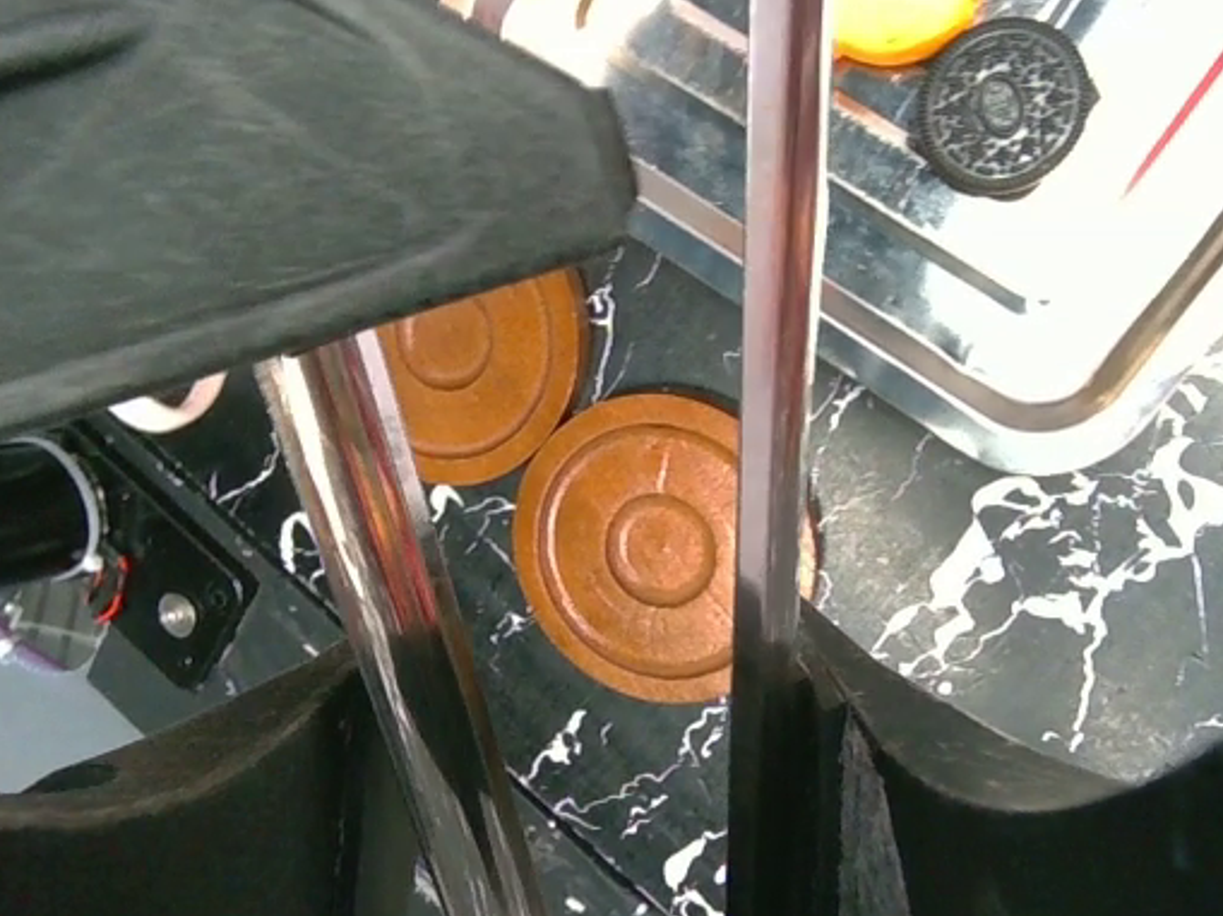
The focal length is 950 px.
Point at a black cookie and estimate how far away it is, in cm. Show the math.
Position in the image: (1007, 99)
Opposite edges: (945, 49), (1059, 163)
Span in pixels = sqrt((1059 - 945)^2 + (163 - 49)^2) = 161 px
True span ≈ 4.4 cm
Distance = focal length * true span / span in pixels = 950 * 4.4 / 161 = 26.0 cm
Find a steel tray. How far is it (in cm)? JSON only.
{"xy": [1034, 323], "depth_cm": 27.8}
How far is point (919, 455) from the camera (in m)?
0.299
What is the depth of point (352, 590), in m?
0.093
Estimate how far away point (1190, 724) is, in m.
0.288
